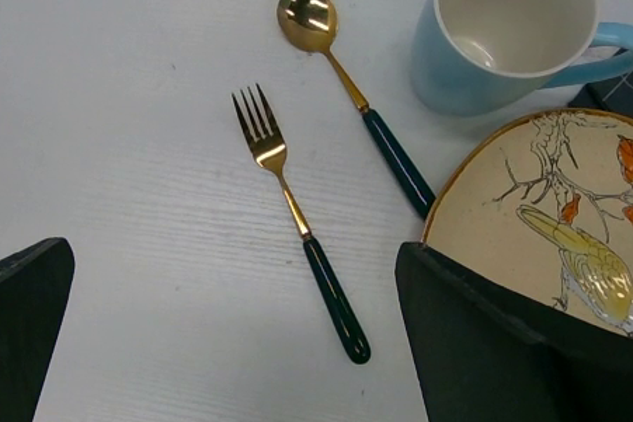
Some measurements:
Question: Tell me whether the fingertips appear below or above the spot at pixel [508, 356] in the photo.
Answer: Above

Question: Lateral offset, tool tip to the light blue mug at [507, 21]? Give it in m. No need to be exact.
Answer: 0.16 m to the right

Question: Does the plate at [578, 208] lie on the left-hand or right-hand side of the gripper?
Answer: Right

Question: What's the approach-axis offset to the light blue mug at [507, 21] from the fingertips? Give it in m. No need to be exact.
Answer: 0.21 m

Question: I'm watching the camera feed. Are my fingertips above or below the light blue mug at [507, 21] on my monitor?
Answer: Below

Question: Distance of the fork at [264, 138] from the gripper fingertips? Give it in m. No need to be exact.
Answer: 0.23 m

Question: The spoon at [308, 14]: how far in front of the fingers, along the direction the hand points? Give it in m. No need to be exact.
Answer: 0.24 m

